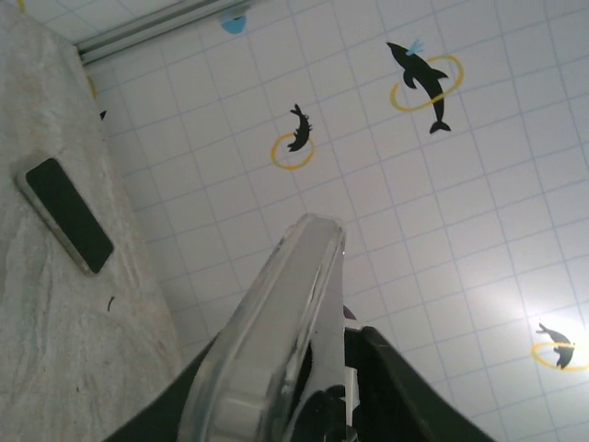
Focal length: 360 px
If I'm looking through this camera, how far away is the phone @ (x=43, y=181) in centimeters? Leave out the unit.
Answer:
41.4
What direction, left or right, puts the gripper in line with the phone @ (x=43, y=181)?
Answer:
left
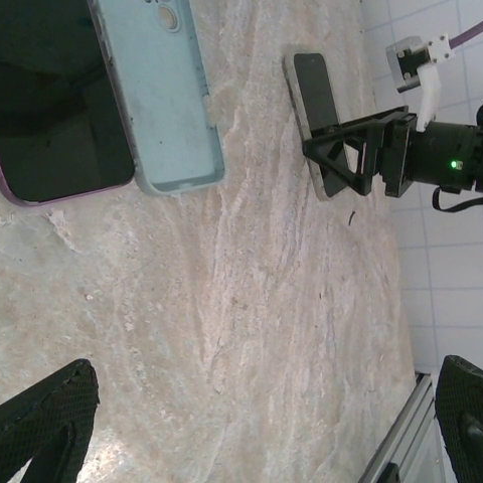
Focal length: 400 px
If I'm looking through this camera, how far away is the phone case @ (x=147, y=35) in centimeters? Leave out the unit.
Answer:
25.2
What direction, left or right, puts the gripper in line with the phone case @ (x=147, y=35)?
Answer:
left
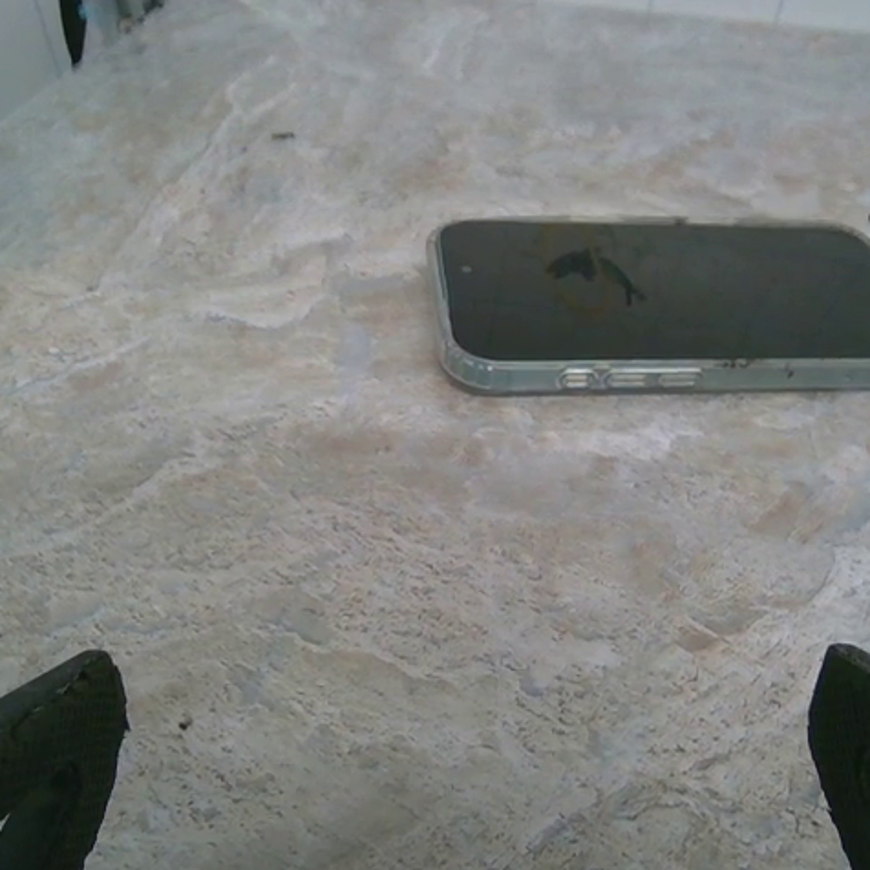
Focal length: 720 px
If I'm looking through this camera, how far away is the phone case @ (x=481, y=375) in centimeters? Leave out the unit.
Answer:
19.1
